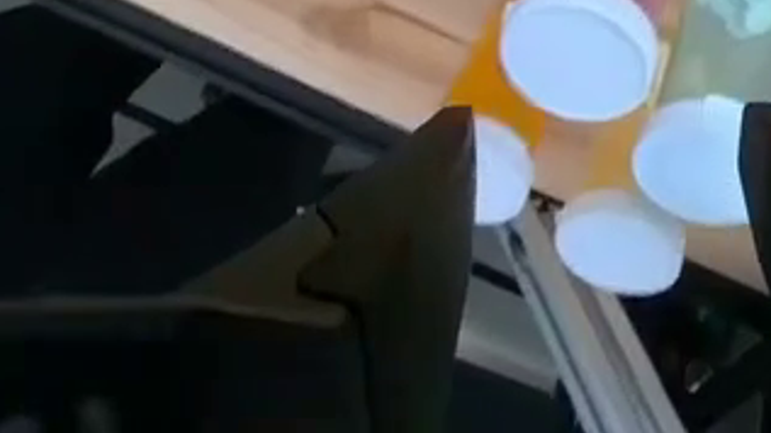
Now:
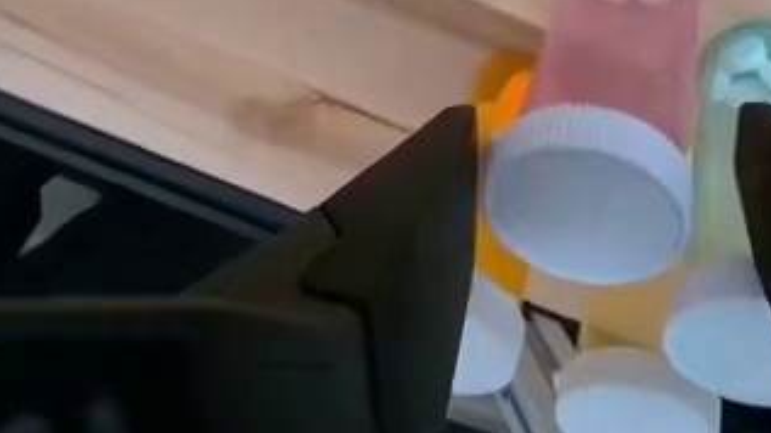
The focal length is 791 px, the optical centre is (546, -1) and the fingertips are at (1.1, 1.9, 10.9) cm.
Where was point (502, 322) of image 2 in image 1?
[515, 158]
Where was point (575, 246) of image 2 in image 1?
[566, 87]
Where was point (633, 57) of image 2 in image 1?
out of view
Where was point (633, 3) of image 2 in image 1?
out of view
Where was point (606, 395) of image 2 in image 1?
[594, 221]
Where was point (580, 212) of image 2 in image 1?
[570, 58]
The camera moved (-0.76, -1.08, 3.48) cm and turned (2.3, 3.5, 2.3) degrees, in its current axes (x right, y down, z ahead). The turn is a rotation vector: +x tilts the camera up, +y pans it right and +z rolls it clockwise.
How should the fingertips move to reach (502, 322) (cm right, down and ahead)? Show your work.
Match in image 1: (515, 158)
Lens distortion: small
Corrected for the turn = (515, 158) rotated by (-2.3, -3.5, -2.3) degrees = (473, 194)
Disparity in y = 194 - 322 = -128 px
Pixels from centre = 194 - (-1) = 195 px
Depth = (focal length · move down - pixels from centre · move ahead) / disparity = (791 · (-1.08) - 195 · 3.48) / (-128) = (-854.28 - 678.6) / (-128) = -1532.88 / (-128) = 12.0 cm
Right of the camera = (x - centre x) · depth / focal length = (502 - 546) · 12.0 / 791 = -0.7 cm
Down from the camera = (y - centre y) · depth / focal length = (322 - (-1)) · 12.0 / 791 = 4.9 cm
Offset = (right, down, depth) - fingertips = (-0.7, 4.9, 12.0) - (1.1, 1.9, 10.9) = (-1.8, 3.0, 1.1) cm
Would the fingertips close on that exact spot? no
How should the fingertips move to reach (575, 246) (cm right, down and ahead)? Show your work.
Match in image 1: (566, 87)
Lens distortion: small
Corrected for the turn = (566, 87) rotated by (-2.3, -3.5, -2.3) degrees = (522, 119)
Disparity in y = 119 - 246 = -127 px
Pixels from centre = 119 - (-1) = 120 px
Depth = (focal length · move down - pixels from centre · move ahead) / disparity = (791 · (-1.08) - 120 · 3.48) / (-127) = (-854.28 - 417.6) / (-127) = -1271.88 / (-127) = 10.0 cm
Right of the camera = (x - centre x) · depth / focal length = (575 - 546) · 10.0 / 791 = 0.4 cm
Down from the camera = (y - centre y) · depth / focal length = (246 - (-1)) · 10.0 / 791 = 3.1 cm
Offset = (right, down, depth) - fingertips = (0.4, 3.1, 10.0) - (1.1, 1.9, 10.9) = (-0.7, 1.2, -0.9) cm
Would the fingertips close on that exact spot? yes
